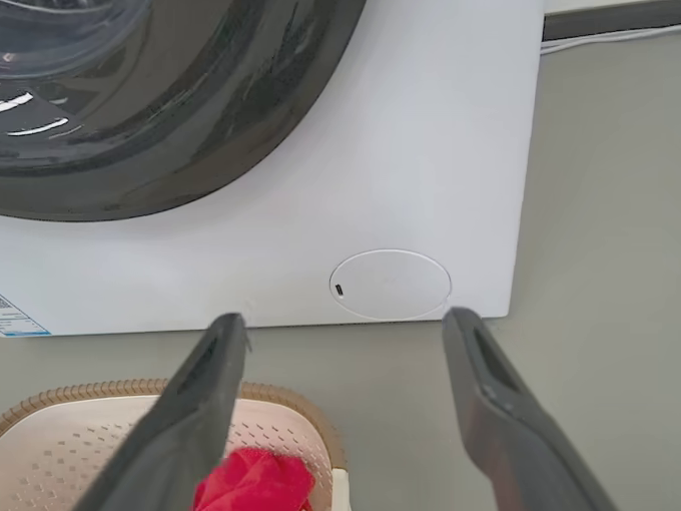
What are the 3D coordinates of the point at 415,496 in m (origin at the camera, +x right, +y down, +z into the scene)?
(0.063, 0.204, 0.407)

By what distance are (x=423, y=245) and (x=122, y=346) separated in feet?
1.276

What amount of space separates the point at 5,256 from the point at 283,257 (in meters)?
0.244

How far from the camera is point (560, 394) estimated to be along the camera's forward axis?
440 millimetres

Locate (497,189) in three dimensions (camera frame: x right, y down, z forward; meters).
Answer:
(0.114, -0.048, 0.362)

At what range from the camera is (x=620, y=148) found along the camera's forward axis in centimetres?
64.6

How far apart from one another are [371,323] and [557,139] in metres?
0.398

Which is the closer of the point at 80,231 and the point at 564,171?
the point at 80,231

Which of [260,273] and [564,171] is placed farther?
[564,171]

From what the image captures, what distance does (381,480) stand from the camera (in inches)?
16.55

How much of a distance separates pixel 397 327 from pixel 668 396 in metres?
0.252

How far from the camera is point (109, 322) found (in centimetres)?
50.4

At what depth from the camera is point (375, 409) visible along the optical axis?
0.467 meters

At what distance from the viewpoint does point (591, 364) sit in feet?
1.486

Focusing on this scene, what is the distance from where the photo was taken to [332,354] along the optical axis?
1.694 feet

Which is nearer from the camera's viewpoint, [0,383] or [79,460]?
[79,460]

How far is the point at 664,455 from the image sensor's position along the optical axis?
38.7 cm

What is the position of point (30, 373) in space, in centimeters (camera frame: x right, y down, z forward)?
(-37.6, 14.3, 58.6)

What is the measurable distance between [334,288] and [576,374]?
236mm

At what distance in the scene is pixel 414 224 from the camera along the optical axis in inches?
15.71

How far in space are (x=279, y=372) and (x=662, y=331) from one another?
1.233ft
